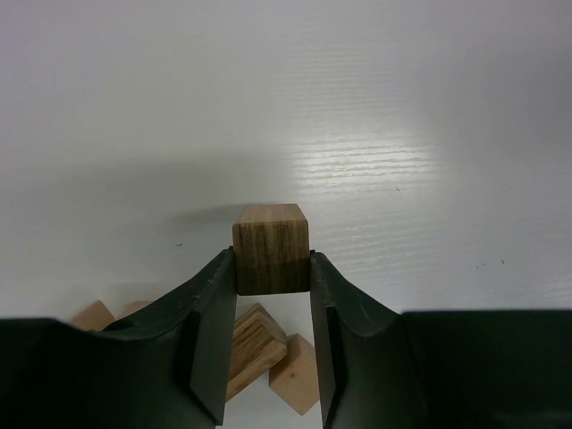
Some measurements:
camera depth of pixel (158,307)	3.4 in
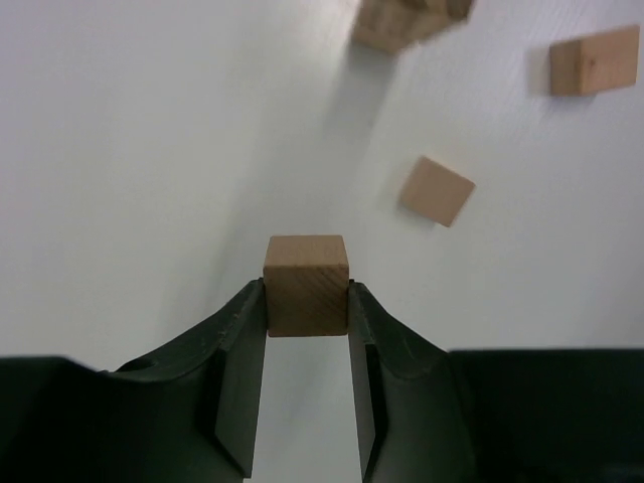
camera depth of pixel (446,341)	11.8 in
